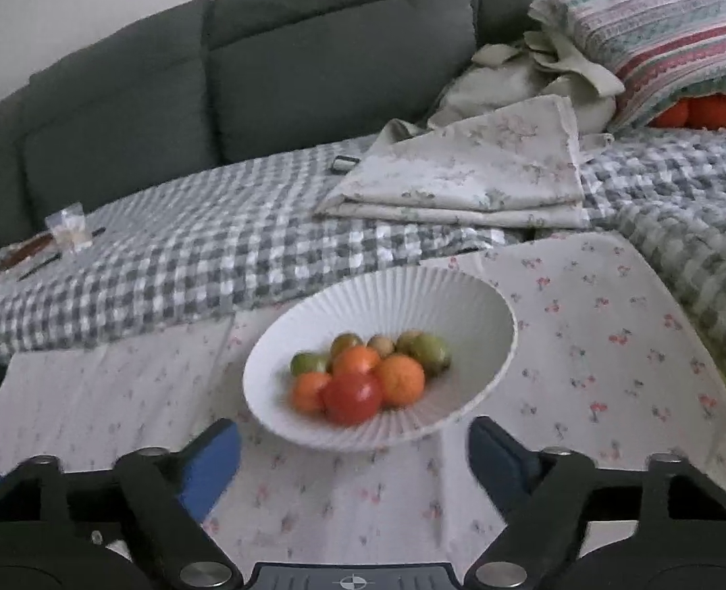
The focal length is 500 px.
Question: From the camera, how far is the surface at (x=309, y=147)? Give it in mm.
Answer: 990 millimeters

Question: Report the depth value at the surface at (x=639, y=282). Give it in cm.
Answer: 37.5 centimeters

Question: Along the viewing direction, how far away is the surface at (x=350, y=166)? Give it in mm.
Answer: 754 millimeters

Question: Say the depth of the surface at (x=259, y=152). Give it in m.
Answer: 1.016 meters

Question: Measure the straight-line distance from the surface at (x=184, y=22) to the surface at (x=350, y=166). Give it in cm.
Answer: 66.6 centimeters

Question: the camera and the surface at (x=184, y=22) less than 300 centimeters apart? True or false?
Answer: true

